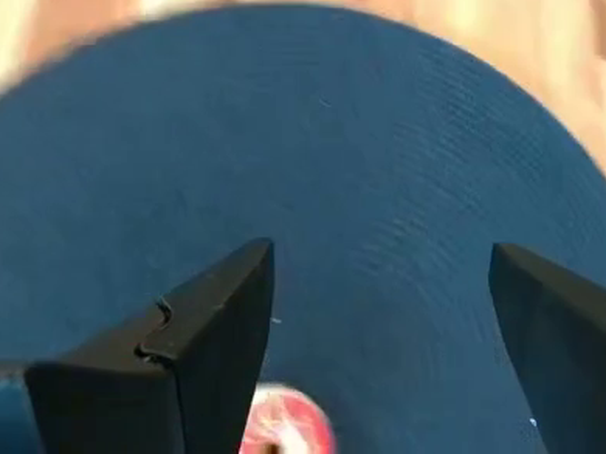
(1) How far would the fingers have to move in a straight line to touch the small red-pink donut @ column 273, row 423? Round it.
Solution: Distance is 11 centimeters.
